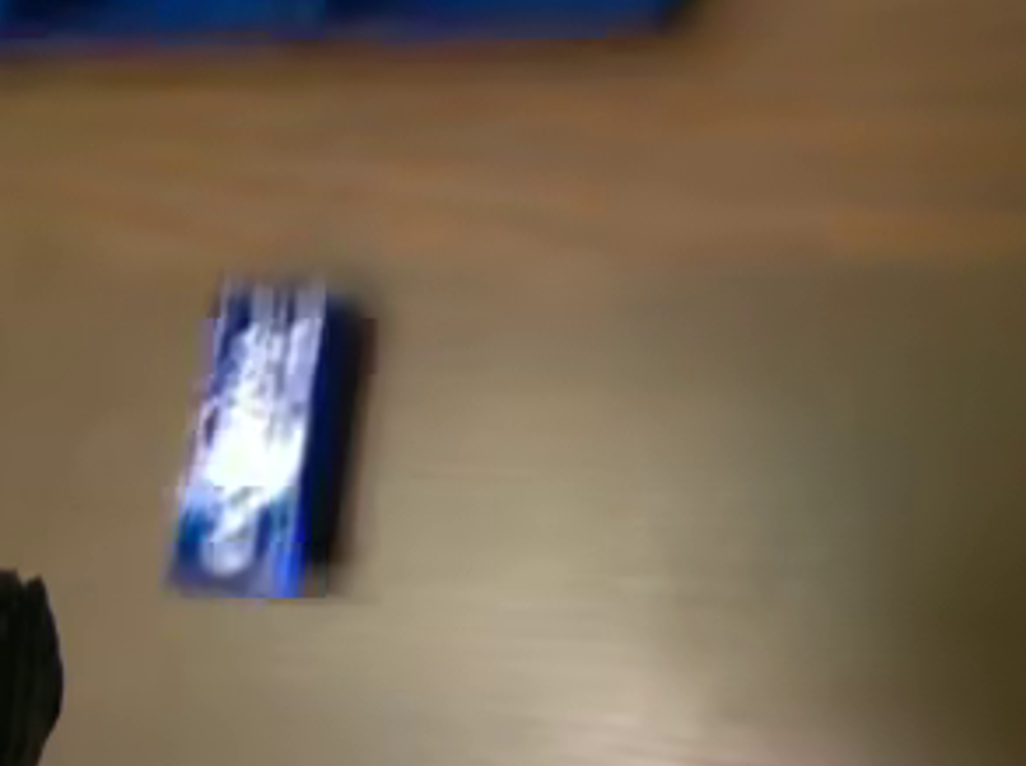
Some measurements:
<question>How long is the dark blue mint box at (267, 466), as best you can tell (cm)? Round it.</question>
<answer>Approx. 8 cm</answer>
<question>Estimate the distance between the camera and the dark blue mint box at (267, 466). Use cm. Round it.</question>
<answer>Approx. 28 cm</answer>
<question>To pick up the dark blue mint box at (267, 466), how wide is it across (cm)? Round it.</question>
<answer>Approx. 4 cm</answer>
